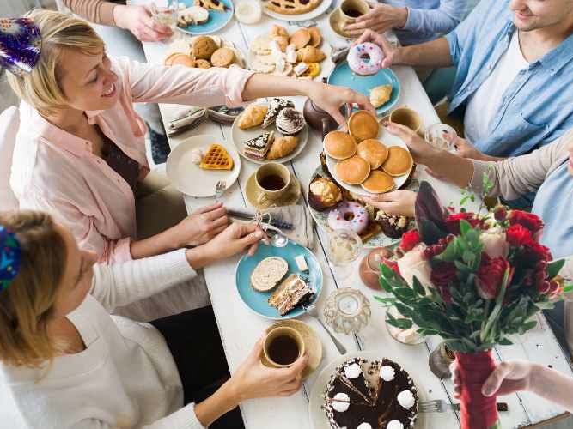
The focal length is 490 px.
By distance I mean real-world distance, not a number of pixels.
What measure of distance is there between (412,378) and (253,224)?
660 mm

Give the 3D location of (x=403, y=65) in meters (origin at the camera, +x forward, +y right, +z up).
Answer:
(1.96, 0.47, 0.60)

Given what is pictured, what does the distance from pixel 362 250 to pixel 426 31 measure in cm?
124

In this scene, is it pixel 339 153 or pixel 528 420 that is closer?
pixel 528 420

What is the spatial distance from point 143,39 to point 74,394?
57.1 inches

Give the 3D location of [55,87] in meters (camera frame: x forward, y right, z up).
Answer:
(1.36, -0.65, 0.36)

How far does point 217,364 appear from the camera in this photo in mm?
1684

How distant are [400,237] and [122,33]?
5.92 feet

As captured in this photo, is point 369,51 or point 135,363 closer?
point 135,363

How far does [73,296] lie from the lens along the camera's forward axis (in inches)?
44.9

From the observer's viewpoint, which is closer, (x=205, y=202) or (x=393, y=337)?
(x=393, y=337)

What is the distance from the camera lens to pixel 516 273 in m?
0.88

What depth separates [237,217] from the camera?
1.64m

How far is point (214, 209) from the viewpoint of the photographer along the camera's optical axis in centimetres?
161

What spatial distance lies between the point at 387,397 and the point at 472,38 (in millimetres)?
1534

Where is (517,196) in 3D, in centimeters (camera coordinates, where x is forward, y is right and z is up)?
(174, 83, 7)

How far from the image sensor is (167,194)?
200 cm

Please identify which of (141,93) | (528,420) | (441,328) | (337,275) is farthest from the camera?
(141,93)

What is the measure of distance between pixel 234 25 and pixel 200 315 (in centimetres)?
122

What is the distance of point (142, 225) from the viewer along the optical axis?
1937mm

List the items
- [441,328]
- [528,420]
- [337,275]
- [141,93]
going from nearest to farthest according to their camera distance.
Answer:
[441,328]
[528,420]
[337,275]
[141,93]

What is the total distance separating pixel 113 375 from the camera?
1.32 metres

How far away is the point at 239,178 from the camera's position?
67.4 inches
